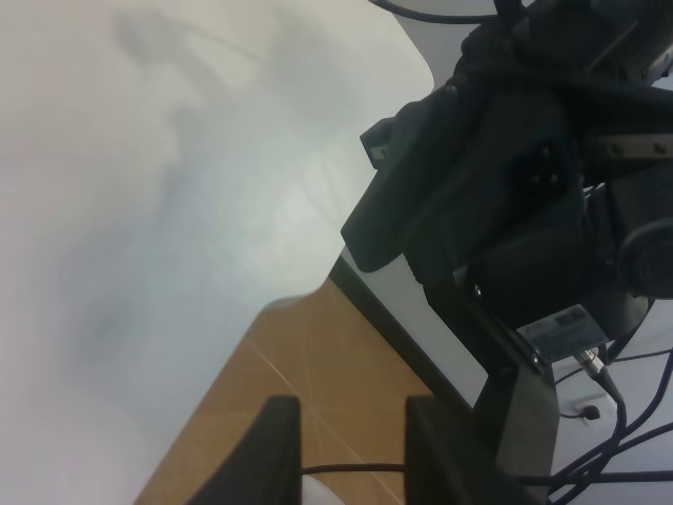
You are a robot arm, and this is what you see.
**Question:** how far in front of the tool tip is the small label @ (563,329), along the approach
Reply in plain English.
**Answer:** Ignoring sideways offset, the small label @ (563,329) is ahead of the fingertips along the tool axis by 28.4 cm.

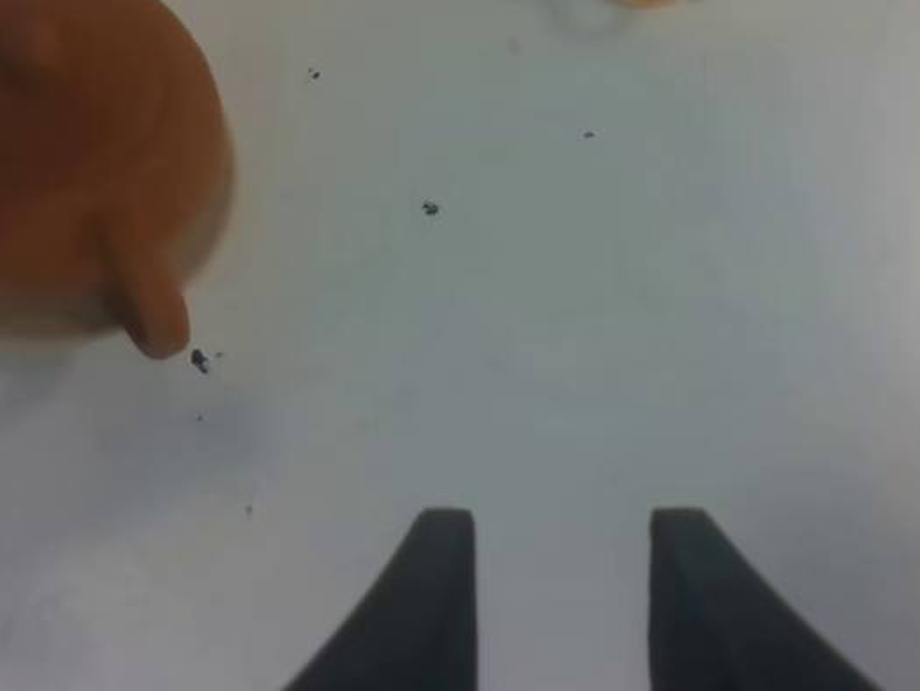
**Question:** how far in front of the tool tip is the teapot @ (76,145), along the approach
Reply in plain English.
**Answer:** Ignoring sideways offset, the teapot @ (76,145) is ahead of the fingertips along the tool axis by 13.7 cm.

